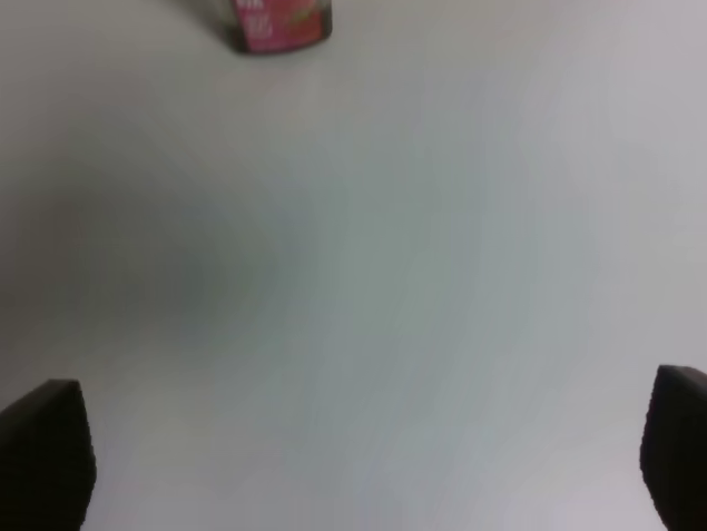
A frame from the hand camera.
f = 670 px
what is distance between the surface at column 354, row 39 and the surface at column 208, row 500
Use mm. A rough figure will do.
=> 260
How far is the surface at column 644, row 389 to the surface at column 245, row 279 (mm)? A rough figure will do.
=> 207
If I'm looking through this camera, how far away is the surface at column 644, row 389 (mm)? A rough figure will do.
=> 334
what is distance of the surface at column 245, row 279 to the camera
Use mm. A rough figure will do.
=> 350
